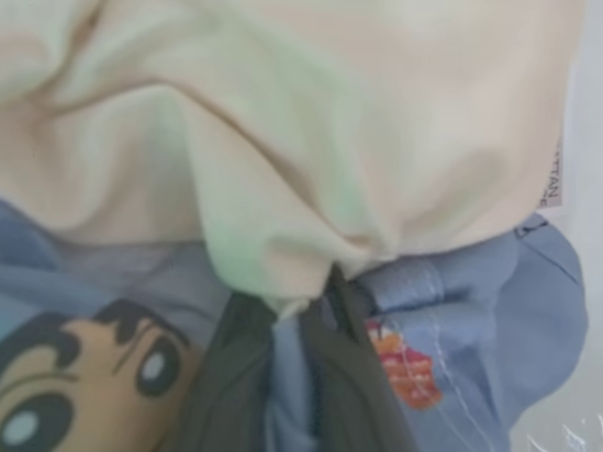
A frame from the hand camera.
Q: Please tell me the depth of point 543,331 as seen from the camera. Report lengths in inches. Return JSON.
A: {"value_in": 4.6}
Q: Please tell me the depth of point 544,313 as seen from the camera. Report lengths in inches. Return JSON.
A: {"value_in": 4.6}
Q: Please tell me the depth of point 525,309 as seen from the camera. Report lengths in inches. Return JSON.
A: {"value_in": 4.5}
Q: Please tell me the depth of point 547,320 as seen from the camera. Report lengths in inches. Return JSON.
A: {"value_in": 4.6}
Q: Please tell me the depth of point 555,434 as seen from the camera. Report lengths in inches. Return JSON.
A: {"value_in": 6.0}
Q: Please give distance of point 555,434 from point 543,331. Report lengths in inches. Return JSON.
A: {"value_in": 2.1}
